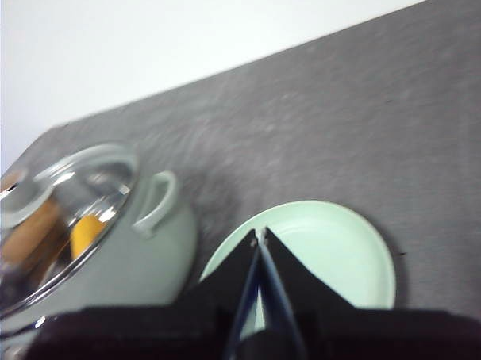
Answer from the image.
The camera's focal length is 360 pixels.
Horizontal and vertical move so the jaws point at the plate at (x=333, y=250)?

right: 7.6cm, then down: 13.9cm

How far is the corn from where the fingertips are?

~36.9cm

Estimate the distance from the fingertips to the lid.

~42.8cm

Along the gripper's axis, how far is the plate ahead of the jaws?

~19.7cm

